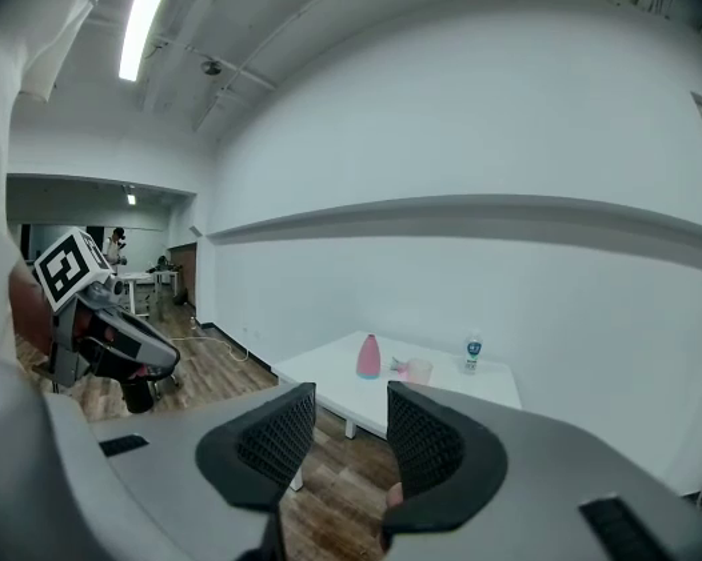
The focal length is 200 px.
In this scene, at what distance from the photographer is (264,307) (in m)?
1.933

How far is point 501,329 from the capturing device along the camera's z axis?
78.4cm

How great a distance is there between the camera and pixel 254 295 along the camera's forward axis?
2074 millimetres

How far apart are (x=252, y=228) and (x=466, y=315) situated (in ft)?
7.112

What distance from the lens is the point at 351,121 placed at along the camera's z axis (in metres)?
1.108

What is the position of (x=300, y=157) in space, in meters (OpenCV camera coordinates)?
(-0.377, -0.927, 1.385)

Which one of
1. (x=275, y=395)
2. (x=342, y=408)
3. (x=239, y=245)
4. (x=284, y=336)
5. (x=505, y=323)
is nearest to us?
(x=275, y=395)

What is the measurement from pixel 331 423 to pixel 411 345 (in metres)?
0.896

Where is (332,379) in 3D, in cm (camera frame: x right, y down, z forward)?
(-6.2, 33.5, 64.5)

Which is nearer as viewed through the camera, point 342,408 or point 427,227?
point 342,408

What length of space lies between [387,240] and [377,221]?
0.465ft

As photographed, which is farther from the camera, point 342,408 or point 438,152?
point 438,152

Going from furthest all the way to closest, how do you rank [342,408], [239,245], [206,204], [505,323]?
[206,204]
[239,245]
[505,323]
[342,408]

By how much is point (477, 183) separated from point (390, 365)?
0.836 metres

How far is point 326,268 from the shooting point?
1430 mm

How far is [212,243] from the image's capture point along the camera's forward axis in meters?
2.887

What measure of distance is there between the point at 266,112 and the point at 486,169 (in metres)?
2.309

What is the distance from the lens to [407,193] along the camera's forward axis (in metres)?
0.910

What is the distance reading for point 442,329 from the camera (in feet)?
3.112

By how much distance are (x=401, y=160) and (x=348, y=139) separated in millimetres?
427

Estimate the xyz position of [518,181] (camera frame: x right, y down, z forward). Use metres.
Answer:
(0.658, -0.396, 0.623)

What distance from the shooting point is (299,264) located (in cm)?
160.9

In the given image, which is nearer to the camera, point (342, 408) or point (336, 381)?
point (342, 408)
